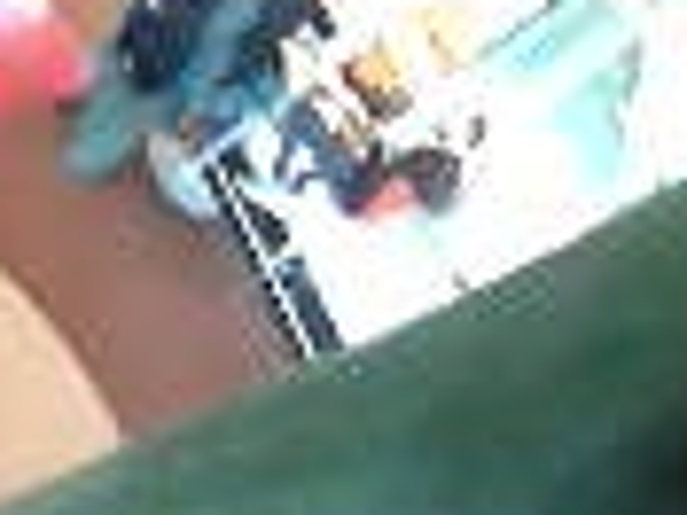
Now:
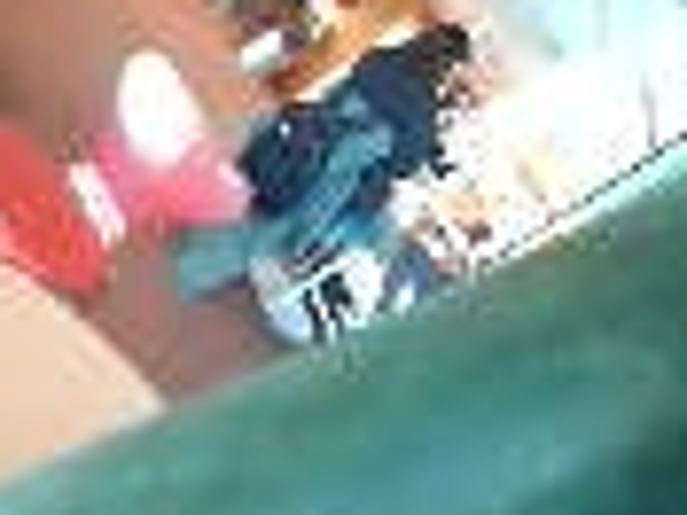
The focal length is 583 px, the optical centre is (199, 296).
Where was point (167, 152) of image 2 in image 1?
[22, 34]
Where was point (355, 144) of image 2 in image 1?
[229, 12]
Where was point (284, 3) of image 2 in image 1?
out of view
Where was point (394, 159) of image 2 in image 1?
[271, 24]
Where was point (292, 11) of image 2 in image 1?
out of view
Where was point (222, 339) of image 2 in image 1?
[118, 220]
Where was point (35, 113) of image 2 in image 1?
out of view
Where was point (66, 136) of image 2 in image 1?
out of view
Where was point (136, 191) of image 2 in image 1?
out of view
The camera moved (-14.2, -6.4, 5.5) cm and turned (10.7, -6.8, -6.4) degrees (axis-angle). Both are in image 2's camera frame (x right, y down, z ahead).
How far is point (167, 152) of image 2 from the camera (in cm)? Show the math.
Match in image 1: (22, 34)
Lens distortion: too large to triangulate
Depth by eye ≈ 134.9 cm
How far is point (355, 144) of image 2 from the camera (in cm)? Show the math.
Match in image 1: (229, 12)
Lens distortion: too large to triangulate
Depth by eye ≈ 222.2 cm
